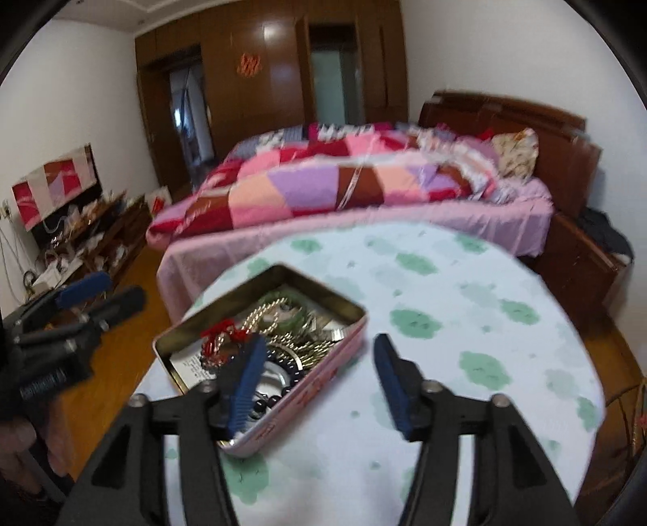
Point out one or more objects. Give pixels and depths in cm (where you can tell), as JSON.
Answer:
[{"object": "open pink tin", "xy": [324, 380], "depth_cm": 22.7}, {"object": "bed", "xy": [364, 182], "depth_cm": 86.2}, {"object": "low wooden cabinet", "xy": [101, 235]}, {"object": "round table", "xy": [465, 316], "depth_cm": 28.0}, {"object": "gold chain", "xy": [261, 310]}]

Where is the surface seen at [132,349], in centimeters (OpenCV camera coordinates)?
(-95.1, 38.0, 98.9)

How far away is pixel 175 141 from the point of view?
117.11 inches

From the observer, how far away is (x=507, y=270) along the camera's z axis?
32.4 cm

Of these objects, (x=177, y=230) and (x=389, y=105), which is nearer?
(x=177, y=230)

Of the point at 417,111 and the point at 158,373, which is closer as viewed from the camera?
the point at 158,373

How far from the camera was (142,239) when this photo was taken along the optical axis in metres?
1.804

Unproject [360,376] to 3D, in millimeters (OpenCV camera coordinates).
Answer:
(46, 105, 243)

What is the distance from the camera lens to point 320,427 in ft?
0.664

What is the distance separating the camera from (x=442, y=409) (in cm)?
6.2

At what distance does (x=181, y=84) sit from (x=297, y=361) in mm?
4600

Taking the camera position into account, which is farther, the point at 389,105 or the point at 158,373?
the point at 389,105

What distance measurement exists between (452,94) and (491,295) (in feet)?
7.987

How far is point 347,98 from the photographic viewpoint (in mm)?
3006

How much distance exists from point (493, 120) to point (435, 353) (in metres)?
1.979

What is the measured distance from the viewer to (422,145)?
1.226 metres

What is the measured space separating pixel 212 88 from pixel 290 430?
135.05 inches

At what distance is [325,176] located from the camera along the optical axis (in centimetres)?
85.5
